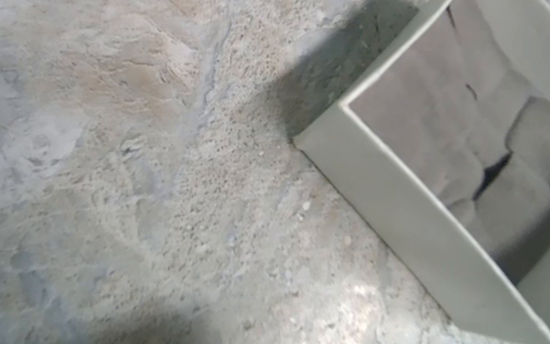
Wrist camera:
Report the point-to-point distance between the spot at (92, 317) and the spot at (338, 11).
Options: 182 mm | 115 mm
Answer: 115 mm
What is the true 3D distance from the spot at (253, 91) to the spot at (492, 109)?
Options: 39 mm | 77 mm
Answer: 77 mm
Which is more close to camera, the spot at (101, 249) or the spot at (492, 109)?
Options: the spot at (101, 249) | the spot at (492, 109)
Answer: the spot at (101, 249)
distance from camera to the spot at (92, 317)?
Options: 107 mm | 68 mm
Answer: 107 mm
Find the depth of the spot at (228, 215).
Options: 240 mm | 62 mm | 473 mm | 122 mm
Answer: 122 mm
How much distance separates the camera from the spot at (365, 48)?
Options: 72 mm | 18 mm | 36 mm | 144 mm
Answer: 144 mm
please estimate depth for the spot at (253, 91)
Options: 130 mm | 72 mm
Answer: 130 mm
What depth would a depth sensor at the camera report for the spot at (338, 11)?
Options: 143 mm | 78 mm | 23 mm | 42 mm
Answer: 143 mm
